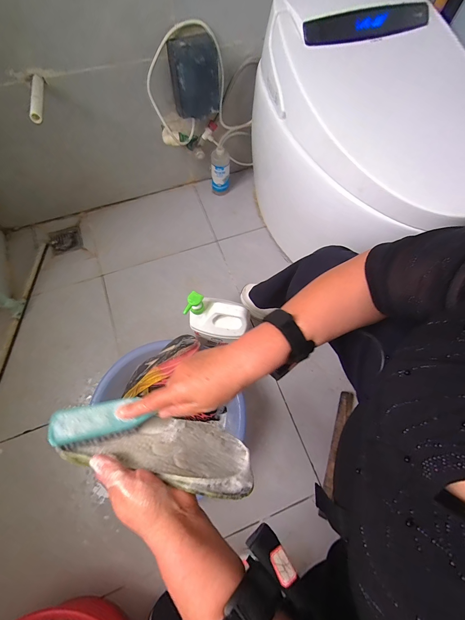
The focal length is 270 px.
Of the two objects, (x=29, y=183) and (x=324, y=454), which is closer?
(x=324, y=454)

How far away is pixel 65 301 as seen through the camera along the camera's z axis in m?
0.828

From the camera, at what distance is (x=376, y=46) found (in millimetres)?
557

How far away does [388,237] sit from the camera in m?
0.547

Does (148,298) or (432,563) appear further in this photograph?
(148,298)

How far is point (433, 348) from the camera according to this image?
23.6 cm

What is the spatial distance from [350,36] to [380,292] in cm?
58.1

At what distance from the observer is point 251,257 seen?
0.924 meters

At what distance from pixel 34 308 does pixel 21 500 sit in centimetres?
49.8

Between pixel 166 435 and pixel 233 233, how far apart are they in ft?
2.508

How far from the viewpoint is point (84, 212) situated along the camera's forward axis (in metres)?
0.960

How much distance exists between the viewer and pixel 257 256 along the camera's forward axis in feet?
3.037

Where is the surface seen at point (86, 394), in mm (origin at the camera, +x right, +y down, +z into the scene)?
(-400, 232, 746)

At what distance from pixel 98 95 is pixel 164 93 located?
0.583 feet

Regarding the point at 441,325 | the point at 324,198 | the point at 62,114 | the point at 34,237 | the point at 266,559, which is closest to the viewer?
the point at 441,325

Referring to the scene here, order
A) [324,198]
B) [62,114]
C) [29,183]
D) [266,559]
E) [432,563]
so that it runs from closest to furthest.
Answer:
[432,563], [266,559], [324,198], [62,114], [29,183]

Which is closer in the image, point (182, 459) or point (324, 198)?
point (182, 459)

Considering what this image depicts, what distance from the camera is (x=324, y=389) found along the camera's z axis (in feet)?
2.579

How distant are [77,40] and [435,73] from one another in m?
0.794

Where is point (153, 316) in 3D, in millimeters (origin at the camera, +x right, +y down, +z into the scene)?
(-249, 22, 854)

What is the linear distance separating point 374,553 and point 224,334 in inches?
17.80

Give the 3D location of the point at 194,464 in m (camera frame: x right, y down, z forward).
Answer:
(-0.045, 0.183, 0.322)

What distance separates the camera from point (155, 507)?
27.1 centimetres
